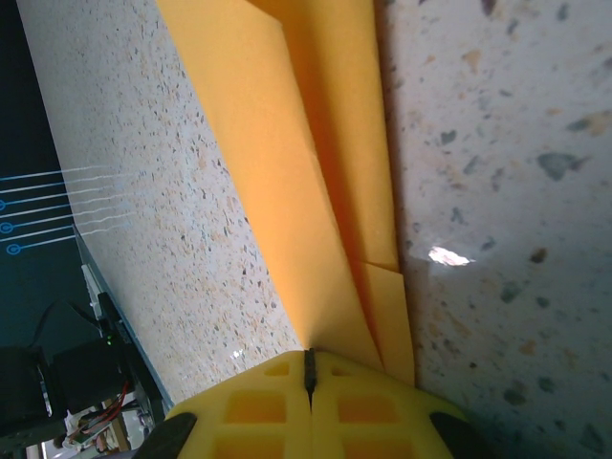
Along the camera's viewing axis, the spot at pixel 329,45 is 62 mm out.
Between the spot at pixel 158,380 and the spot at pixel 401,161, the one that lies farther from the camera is the spot at pixel 158,380.
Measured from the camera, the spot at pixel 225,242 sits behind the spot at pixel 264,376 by 52 mm.
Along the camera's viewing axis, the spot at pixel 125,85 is 176 mm out.
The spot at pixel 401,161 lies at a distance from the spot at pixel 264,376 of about 49 mm.
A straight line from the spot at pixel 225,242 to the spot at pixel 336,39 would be 82 mm long.
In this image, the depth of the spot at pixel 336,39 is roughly 61 mm.
